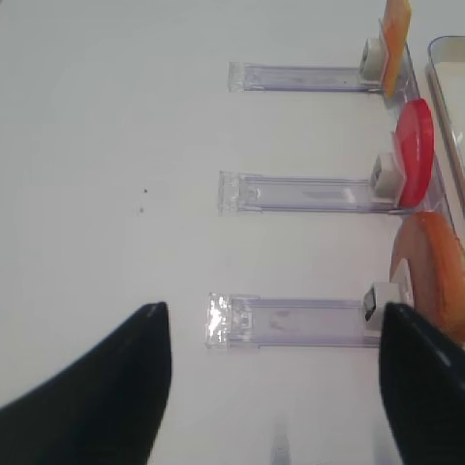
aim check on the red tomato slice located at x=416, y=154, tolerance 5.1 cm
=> nope
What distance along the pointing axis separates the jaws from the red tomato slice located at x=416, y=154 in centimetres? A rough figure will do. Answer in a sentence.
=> Measured along the approach axis, the fingertips are short of the red tomato slice located at x=416, y=154 by 20 cm.
